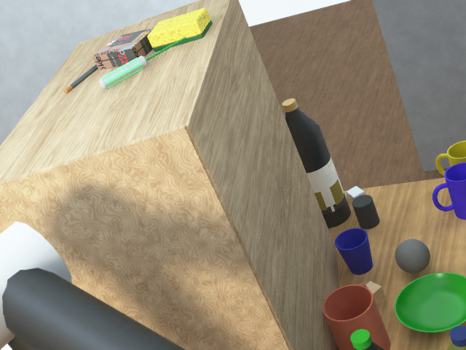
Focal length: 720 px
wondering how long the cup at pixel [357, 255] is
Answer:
0.09 m
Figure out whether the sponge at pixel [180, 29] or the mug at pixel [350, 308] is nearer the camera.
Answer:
The sponge
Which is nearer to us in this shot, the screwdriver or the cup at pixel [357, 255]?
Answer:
The screwdriver
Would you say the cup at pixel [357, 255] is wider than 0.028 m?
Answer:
Yes
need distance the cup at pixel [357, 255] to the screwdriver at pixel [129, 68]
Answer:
0.63 m
